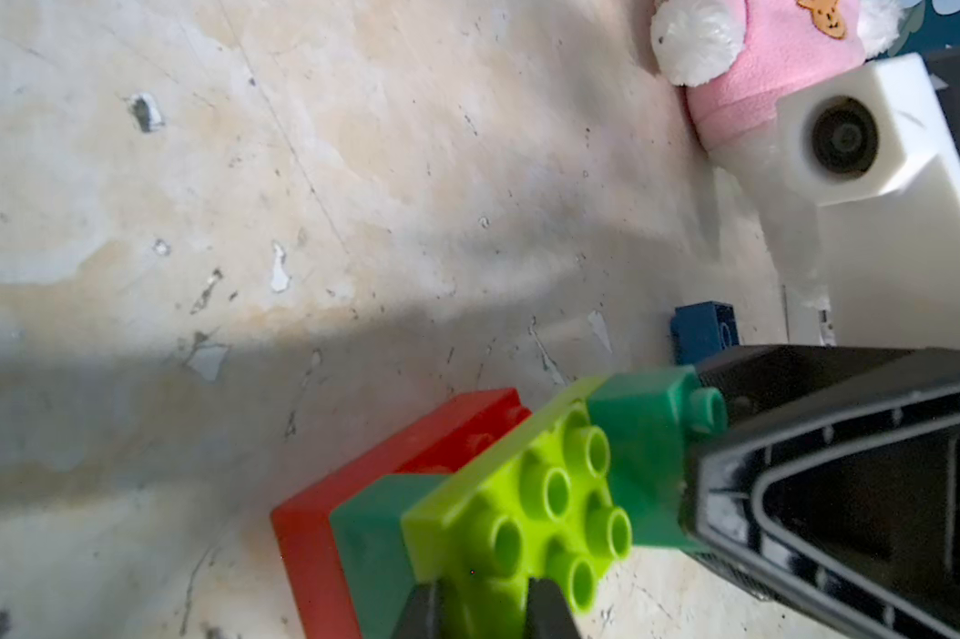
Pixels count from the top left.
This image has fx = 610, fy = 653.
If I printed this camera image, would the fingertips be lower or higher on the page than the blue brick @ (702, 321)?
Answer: The fingertips are lower in the camera image.
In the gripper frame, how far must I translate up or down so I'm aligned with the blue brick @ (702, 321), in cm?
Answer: Move 5.6 cm down.
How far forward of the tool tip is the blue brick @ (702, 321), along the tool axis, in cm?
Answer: 17.1 cm ahead.
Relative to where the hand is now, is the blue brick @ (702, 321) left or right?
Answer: Hmm, right.
